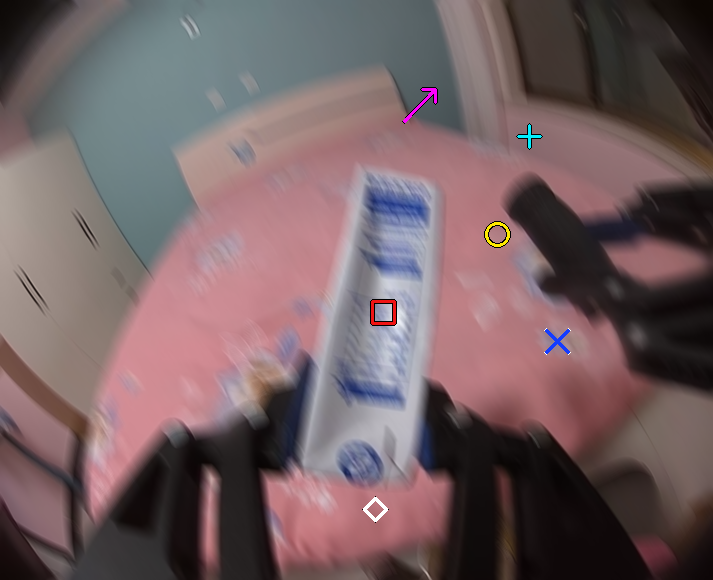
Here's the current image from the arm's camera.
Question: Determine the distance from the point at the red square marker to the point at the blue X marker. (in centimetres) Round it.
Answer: 37 centimeters or so.

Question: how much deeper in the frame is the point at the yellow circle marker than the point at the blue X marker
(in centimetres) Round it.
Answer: My estimate is 23 centimeters.

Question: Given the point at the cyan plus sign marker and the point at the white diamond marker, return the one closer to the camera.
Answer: The point at the white diamond marker is nearer the lens.

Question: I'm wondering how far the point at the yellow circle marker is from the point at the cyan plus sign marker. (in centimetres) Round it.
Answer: roughly 152 centimeters

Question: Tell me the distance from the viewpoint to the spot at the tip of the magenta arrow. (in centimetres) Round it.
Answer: Looks like 170 centimeters.

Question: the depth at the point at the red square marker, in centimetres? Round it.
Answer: Roughly 9 centimeters.

